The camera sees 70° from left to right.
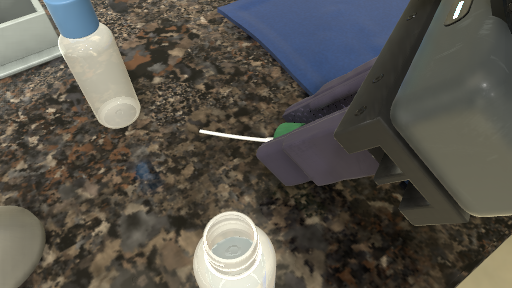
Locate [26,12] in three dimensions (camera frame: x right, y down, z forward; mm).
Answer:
(-206, -118, 325)

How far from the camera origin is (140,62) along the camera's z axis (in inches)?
12.10

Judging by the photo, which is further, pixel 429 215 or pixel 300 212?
pixel 300 212

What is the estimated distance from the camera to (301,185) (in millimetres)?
229

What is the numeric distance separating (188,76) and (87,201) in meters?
0.125

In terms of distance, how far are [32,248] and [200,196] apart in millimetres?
95

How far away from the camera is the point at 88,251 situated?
0.205 m

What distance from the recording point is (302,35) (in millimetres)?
319

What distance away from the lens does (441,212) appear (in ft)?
0.392

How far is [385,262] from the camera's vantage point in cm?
19.7

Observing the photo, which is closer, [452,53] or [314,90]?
[452,53]

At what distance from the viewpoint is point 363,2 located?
1.147 ft

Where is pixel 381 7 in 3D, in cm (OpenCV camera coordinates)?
(11.9, -12.9, 34.4)

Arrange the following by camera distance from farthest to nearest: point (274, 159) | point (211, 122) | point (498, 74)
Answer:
1. point (211, 122)
2. point (274, 159)
3. point (498, 74)

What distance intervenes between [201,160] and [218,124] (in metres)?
0.033

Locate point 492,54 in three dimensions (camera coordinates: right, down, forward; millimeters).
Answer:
(58, -22, 89)

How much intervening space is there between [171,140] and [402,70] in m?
0.174

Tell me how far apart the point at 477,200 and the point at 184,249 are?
15.0 centimetres

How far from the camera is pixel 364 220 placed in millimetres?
213

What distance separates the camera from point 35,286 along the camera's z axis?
0.635ft

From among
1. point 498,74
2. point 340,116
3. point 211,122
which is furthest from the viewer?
point 211,122

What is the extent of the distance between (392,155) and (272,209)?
0.383 feet
